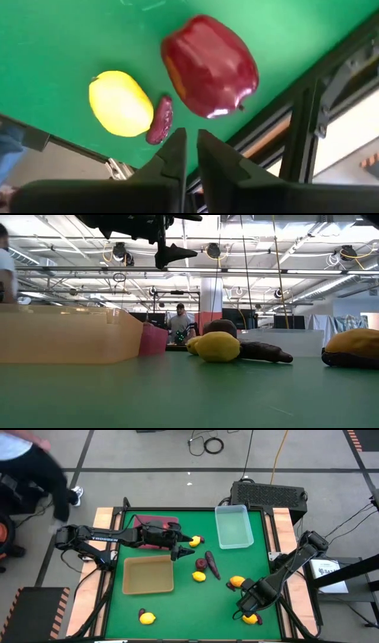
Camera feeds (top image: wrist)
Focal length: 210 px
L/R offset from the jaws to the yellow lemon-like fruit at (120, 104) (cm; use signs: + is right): -6
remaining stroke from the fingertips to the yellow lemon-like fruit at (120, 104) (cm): 7
